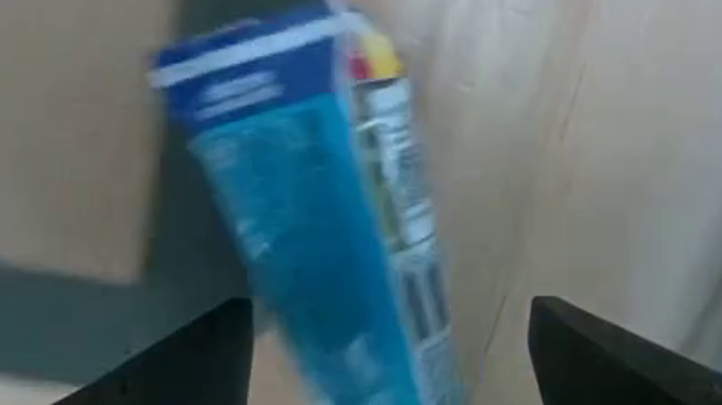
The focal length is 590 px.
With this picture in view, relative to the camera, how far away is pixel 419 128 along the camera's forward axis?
11.7 cm

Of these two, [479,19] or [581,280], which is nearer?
[479,19]

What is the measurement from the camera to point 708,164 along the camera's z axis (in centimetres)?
13.0

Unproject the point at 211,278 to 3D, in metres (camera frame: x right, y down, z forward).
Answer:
(-0.031, 0.016, 0.120)

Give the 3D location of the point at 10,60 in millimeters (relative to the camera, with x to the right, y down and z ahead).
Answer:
(-62, -25, 102)

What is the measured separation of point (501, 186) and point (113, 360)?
8.9 cm

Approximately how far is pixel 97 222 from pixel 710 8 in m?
0.127

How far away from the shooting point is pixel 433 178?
4.75 inches

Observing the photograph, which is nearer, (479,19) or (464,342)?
(479,19)

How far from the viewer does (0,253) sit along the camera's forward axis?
0.366 feet

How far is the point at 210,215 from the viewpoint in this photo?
11.6 centimetres

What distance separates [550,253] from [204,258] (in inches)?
2.91

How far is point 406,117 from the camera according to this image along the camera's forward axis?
0.355 feet

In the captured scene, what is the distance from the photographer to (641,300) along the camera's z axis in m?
0.138

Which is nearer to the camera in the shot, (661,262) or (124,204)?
(124,204)

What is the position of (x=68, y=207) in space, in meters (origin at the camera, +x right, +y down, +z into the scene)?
(-0.056, 0.001, 0.111)

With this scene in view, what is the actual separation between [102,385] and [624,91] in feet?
0.357

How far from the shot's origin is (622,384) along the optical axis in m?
0.078

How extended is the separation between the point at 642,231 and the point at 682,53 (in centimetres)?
3.8

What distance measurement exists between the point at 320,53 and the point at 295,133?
1.2 centimetres

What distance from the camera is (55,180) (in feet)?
0.358
